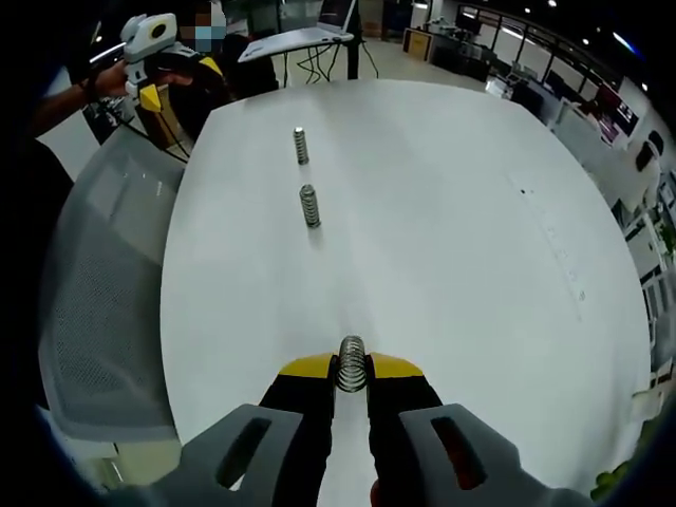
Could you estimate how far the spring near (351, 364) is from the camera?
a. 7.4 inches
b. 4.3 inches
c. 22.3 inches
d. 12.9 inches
b
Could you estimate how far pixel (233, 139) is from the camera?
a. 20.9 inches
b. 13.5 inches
b
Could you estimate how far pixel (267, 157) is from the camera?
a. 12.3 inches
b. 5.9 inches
a
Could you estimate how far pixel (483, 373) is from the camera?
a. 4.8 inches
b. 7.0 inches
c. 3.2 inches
b
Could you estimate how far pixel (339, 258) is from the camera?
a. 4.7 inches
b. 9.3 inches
b
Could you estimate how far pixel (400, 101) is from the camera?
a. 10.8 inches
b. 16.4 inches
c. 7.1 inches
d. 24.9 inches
b
